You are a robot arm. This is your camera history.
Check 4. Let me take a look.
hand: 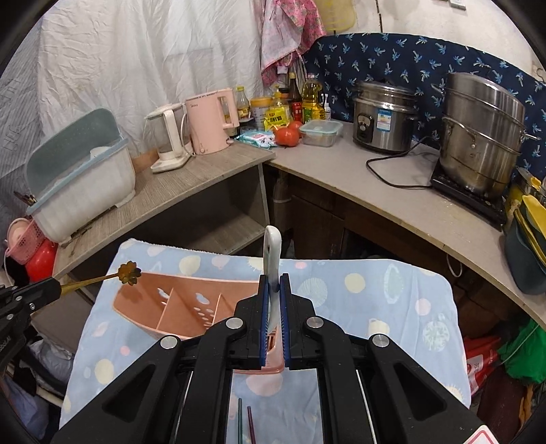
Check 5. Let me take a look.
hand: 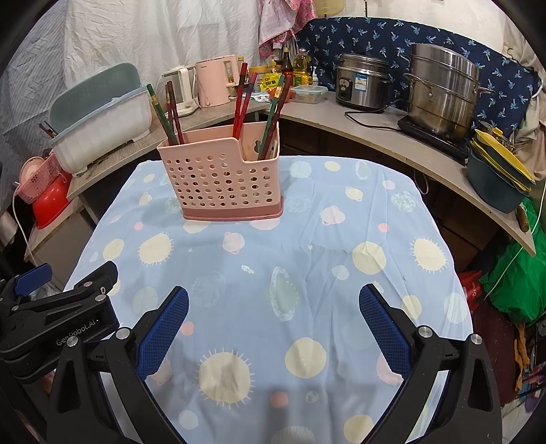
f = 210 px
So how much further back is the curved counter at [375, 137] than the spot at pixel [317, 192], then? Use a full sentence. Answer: With the spot at pixel [317, 192] set to zero depth, the curved counter at [375, 137] sits at 166 mm.
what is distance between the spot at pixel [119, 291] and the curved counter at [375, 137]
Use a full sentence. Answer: Going straight from the spot at pixel [119, 291] to the curved counter at [375, 137] covers 732 mm.
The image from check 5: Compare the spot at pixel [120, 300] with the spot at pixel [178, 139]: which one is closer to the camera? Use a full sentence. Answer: Measured from the camera, the closer of the spot at pixel [120, 300] and the spot at pixel [178, 139] is the spot at pixel [120, 300].
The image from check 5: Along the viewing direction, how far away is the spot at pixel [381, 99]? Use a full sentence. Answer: Measured from the camera, the spot at pixel [381, 99] is 715 mm away.
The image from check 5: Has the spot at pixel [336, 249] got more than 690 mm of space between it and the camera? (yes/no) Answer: No
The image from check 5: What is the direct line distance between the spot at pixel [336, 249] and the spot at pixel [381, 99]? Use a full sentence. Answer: The spot at pixel [336, 249] and the spot at pixel [381, 99] are 824 mm apart.
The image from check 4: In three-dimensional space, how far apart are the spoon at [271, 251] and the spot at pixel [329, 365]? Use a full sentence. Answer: The spoon at [271, 251] and the spot at pixel [329, 365] sit about 63 mm from each other.
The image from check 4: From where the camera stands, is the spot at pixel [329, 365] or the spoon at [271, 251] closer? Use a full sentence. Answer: Between the spoon at [271, 251] and the spot at pixel [329, 365], the nearer to the camera turns out to be the spot at pixel [329, 365].
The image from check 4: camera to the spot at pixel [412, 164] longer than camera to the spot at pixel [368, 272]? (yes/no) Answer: Yes
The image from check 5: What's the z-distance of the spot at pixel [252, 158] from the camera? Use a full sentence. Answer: The distance from the camera to the spot at pixel [252, 158] is 339 mm.
